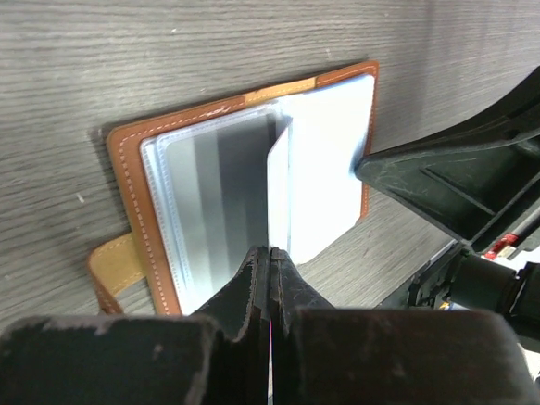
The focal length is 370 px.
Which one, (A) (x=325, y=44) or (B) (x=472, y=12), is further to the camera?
(B) (x=472, y=12)

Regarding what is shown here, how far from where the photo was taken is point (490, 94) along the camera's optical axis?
0.371 m

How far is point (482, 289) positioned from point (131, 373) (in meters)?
0.439

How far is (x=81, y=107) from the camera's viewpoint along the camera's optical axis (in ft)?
0.384

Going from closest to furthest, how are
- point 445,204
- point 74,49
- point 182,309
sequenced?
point 74,49 → point 182,309 → point 445,204

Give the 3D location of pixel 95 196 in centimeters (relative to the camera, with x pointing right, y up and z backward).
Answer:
(-6.1, 0.2, -12.8)

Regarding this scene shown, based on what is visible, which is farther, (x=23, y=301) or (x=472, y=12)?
(x=472, y=12)

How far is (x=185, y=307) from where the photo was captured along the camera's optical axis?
0.164 meters

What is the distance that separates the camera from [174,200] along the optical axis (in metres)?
0.144

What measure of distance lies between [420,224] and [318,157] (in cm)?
19.6

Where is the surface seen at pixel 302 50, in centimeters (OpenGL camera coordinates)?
(1.6, 7.3, -17.5)

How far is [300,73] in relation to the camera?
0.179 meters

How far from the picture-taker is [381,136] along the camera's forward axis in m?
0.246

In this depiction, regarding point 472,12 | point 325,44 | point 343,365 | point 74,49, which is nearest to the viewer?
point 343,365

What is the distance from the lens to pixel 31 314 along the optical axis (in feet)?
0.407

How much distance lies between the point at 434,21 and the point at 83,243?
0.259 meters

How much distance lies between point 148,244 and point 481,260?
0.396m

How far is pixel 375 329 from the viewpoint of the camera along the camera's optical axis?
0.033 metres

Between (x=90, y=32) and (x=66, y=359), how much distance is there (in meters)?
0.111

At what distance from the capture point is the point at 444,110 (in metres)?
0.303

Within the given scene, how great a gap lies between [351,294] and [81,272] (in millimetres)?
207

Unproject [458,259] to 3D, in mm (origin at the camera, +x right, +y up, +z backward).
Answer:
(220, -67, -416)

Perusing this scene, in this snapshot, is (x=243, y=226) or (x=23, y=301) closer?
(x=23, y=301)
